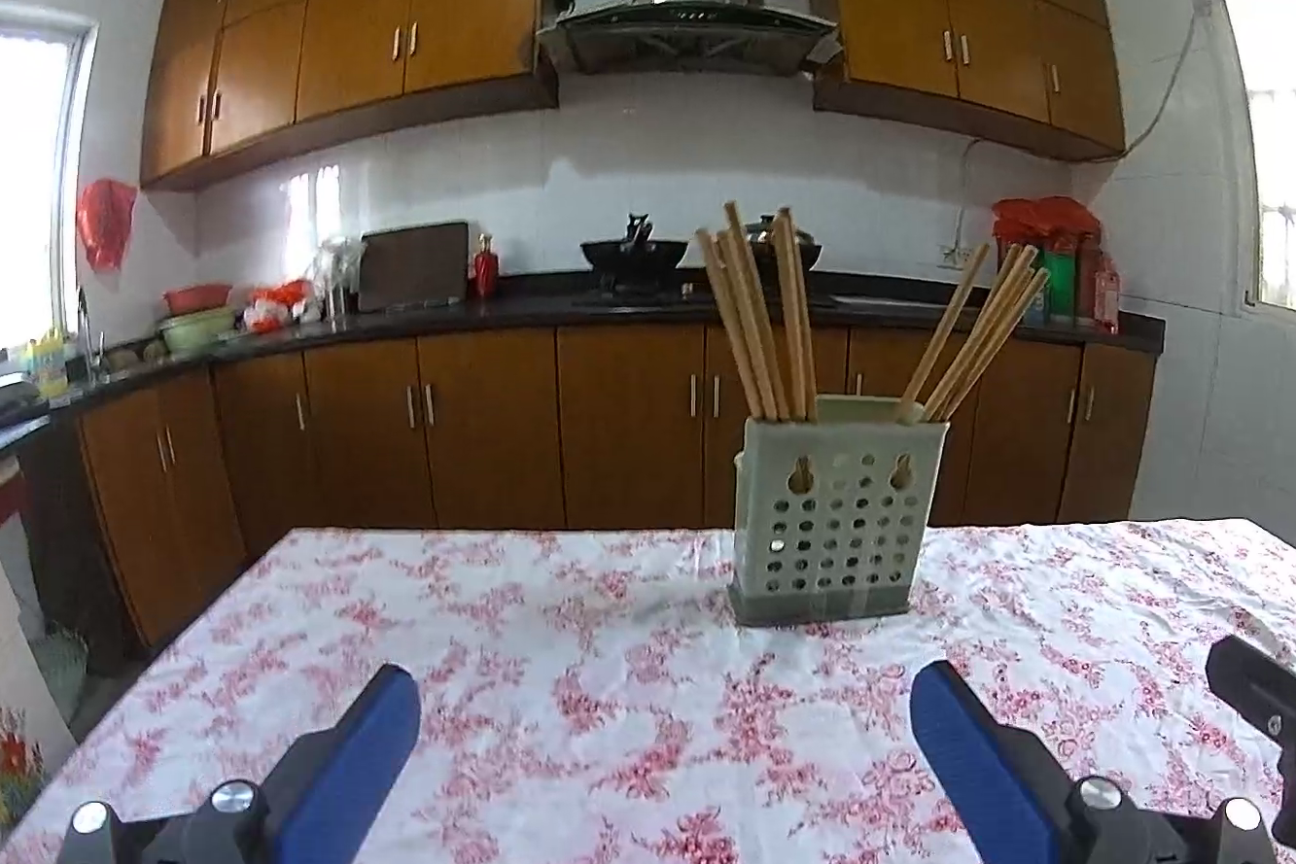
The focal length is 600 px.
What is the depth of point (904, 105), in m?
1.51
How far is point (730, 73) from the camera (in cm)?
164.9
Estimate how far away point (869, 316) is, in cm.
144.1
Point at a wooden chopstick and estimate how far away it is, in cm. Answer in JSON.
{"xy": [706, 242], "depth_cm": 26.1}
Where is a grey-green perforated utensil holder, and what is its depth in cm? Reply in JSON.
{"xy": [835, 497], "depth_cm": 36.1}
